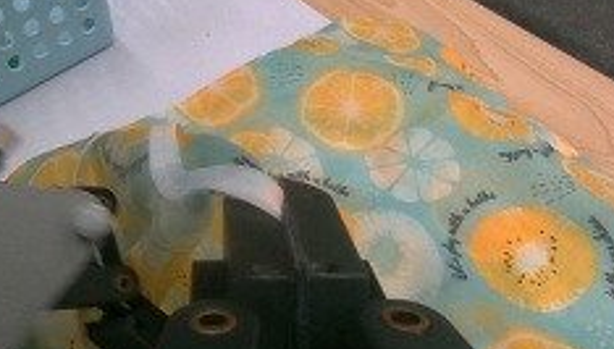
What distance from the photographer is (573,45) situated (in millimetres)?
1297

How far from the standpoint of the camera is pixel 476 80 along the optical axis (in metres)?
0.337

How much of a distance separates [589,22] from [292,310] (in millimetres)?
1438

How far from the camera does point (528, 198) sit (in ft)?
0.870

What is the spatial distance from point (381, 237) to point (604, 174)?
12.1 cm

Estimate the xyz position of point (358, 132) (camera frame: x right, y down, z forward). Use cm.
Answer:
(2.4, -2.0, 28.7)

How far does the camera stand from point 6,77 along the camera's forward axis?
0.278 metres

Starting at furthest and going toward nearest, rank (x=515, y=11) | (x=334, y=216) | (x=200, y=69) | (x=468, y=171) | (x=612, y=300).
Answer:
(x=515, y=11) > (x=200, y=69) > (x=468, y=171) > (x=612, y=300) > (x=334, y=216)

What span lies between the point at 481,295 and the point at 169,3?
0.244m

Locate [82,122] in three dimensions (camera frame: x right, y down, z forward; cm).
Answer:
(-11.9, -2.8, 28.9)

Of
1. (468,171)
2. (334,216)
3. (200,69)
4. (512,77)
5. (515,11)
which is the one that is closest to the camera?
(334,216)

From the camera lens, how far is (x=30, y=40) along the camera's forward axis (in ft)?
0.899

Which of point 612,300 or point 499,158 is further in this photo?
point 499,158

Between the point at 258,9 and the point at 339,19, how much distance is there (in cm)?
5.0

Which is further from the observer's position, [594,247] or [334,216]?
[594,247]

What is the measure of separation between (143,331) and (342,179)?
0.454 feet

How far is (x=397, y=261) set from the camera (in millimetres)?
247

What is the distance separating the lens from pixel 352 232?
0.254 meters

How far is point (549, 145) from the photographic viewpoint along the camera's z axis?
290 millimetres

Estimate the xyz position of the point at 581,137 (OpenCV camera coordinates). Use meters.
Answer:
(0.141, -0.019, 0.323)

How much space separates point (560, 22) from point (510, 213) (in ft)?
4.002

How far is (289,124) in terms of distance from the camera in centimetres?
28.6
